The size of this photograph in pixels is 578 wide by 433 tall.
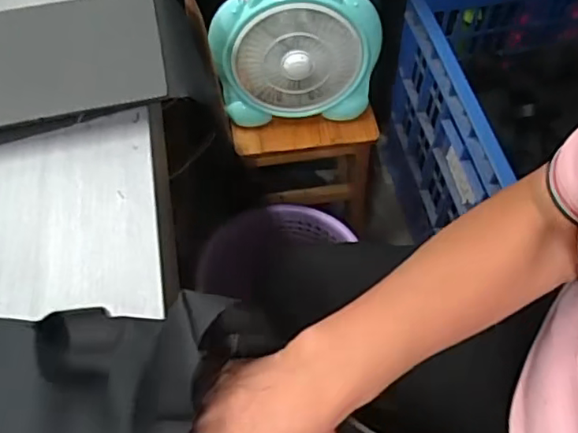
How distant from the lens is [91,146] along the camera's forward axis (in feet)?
1.73

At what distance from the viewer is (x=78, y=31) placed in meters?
0.60

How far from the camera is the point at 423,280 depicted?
1.312ft

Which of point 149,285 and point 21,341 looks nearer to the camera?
point 21,341

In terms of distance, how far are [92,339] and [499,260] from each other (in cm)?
25.5

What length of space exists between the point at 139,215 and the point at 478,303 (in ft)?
0.88

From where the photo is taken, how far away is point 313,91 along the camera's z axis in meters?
0.87

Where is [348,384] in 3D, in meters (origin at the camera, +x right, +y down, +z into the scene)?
(0.035, 0.097, 0.375)

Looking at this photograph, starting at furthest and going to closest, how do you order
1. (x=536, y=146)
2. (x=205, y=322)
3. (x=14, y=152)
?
(x=536, y=146)
(x=14, y=152)
(x=205, y=322)

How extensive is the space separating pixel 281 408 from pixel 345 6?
1.840ft

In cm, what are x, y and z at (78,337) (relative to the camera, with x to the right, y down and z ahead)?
(-11.4, 6.3, 33.8)

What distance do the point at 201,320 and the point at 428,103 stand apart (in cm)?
79.5

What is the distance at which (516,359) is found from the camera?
0.55m

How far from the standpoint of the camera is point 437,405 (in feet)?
1.81

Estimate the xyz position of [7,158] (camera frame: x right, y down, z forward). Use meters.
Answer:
(-0.245, -0.052, 0.519)

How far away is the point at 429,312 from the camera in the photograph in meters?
0.39

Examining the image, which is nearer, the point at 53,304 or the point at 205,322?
the point at 205,322

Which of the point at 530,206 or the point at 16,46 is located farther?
the point at 16,46

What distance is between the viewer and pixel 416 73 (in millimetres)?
1091

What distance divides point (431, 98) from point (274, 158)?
325 millimetres

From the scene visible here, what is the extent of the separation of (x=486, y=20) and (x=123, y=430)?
3.175 feet

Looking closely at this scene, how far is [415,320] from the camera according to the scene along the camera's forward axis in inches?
15.19

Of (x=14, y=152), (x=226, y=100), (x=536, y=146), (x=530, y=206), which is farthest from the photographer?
(x=536, y=146)
